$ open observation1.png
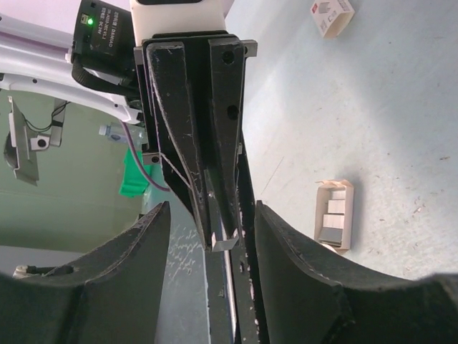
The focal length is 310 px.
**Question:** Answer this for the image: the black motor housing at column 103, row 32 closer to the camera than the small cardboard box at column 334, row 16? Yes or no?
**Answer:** yes

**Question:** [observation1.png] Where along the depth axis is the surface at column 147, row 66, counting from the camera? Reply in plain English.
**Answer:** Estimated at 7.3 inches.

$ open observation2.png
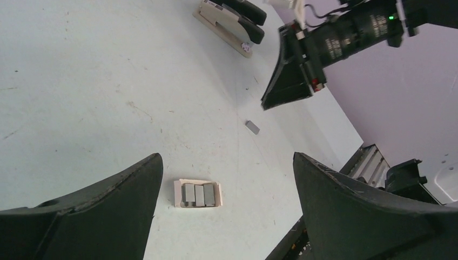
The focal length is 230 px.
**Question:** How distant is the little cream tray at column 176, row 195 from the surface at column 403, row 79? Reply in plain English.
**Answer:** 26.8 inches

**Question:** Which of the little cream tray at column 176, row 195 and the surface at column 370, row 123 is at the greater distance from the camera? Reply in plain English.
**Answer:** It would be the surface at column 370, row 123.

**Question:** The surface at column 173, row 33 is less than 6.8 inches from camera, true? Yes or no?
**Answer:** no

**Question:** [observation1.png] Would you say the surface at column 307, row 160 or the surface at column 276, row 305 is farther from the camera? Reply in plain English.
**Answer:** The surface at column 307, row 160 sits farther back.

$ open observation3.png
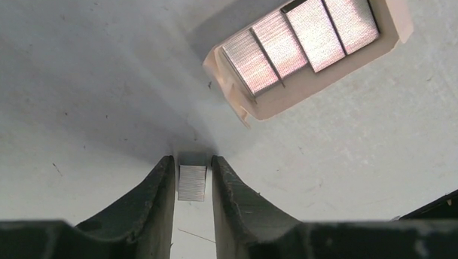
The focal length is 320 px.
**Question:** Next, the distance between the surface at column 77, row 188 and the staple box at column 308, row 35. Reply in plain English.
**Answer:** Roughly 5.0 inches.

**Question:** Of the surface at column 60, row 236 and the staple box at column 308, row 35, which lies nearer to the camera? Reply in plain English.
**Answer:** The surface at column 60, row 236.

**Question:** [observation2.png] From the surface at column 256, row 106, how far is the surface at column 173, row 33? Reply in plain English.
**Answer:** Roughly 8.0 inches in a straight line.

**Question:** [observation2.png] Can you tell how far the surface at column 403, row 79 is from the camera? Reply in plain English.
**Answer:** About 24.7 inches from the camera.

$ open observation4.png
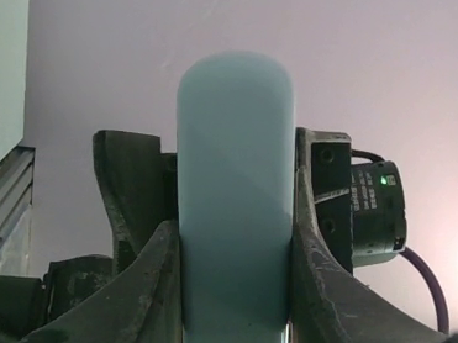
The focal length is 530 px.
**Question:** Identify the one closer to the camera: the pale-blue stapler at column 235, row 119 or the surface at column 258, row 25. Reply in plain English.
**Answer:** The pale-blue stapler at column 235, row 119 sits closer.

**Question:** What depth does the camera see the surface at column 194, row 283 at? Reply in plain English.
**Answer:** Looks like 5.1 inches.

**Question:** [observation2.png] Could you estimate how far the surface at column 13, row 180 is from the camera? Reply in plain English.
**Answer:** The depth is 8.0 inches.

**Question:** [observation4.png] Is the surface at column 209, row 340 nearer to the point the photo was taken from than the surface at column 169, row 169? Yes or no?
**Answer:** yes

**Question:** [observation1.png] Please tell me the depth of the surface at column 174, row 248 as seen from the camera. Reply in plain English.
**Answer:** About 25.6 inches from the camera.

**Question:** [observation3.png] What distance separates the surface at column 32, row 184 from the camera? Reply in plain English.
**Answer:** Approximately 5.9 inches.

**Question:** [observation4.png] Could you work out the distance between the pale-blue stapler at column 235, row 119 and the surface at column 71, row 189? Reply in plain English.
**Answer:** About 25.9 inches apart.

